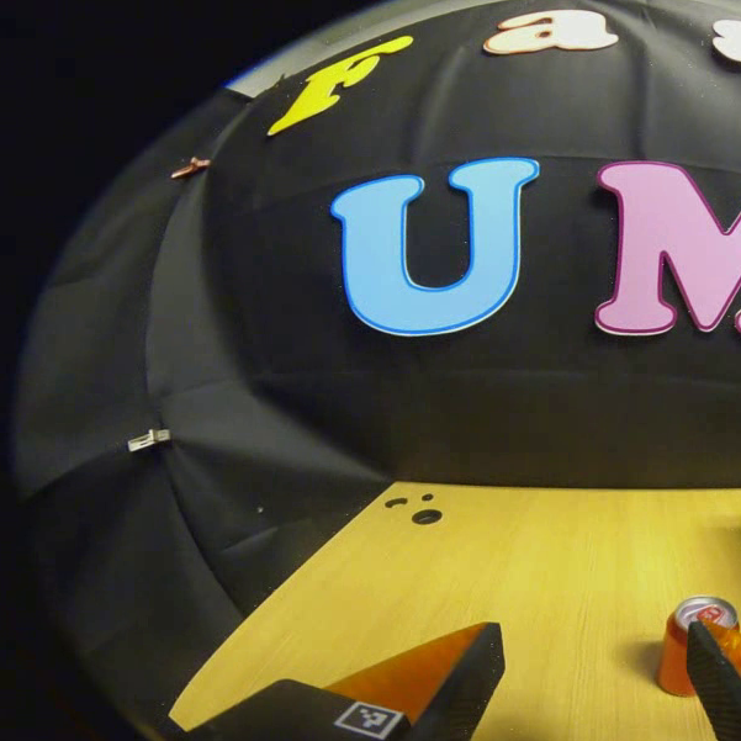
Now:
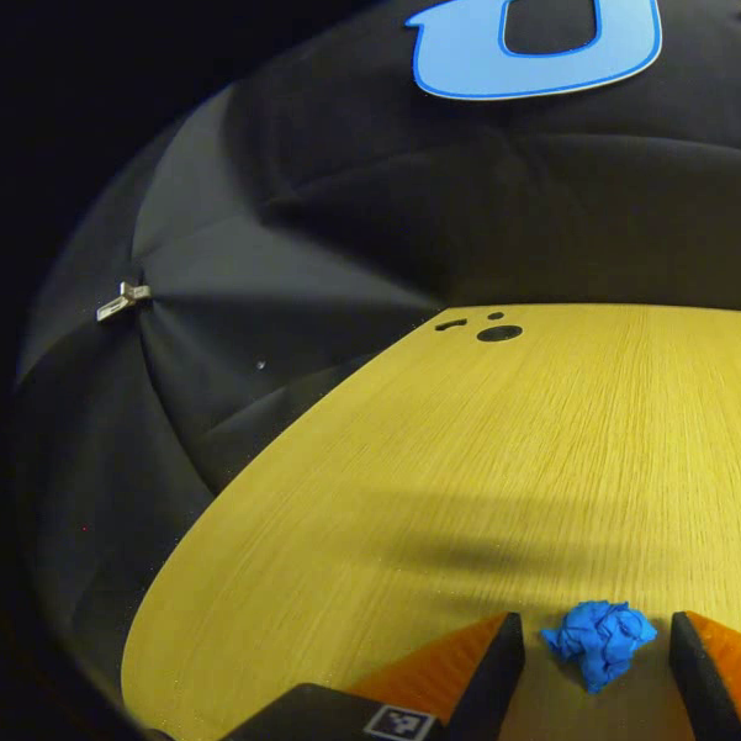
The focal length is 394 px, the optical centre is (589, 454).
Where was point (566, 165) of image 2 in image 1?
[462, 391]
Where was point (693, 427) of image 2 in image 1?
[511, 592]
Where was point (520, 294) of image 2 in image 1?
[445, 476]
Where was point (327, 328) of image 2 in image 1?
[311, 487]
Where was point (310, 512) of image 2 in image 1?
[318, 625]
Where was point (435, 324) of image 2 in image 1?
[385, 500]
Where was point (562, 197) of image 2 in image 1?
[462, 414]
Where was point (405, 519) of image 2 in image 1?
[364, 633]
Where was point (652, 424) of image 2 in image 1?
[490, 590]
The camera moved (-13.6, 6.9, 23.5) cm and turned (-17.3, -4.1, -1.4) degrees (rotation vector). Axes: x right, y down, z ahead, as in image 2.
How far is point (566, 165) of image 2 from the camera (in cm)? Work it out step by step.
In image 1: (462, 391)
Lens distortion: too large to triangulate
Depth: about 33.4 cm
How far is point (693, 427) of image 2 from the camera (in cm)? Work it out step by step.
In image 1: (511, 592)
Lens distortion: too large to triangulate
Depth: about 26.3 cm
